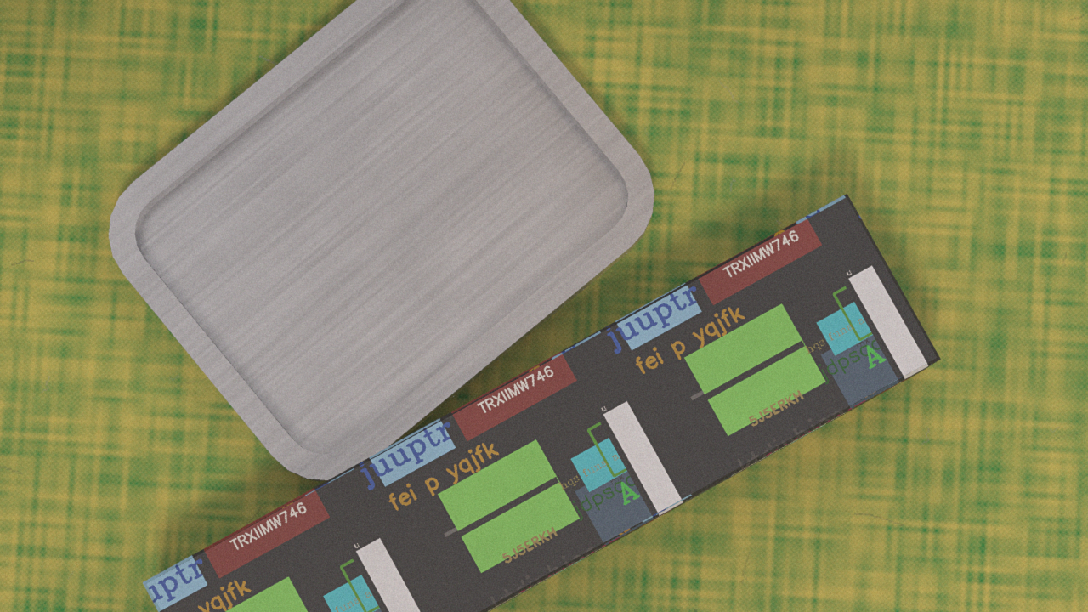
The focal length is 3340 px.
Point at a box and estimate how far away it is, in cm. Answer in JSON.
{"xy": [584, 439], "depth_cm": 82.7}
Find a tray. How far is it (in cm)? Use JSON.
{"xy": [380, 223], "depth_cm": 86.6}
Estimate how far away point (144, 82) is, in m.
0.872
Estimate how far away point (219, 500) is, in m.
0.862
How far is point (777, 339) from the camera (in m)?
0.830
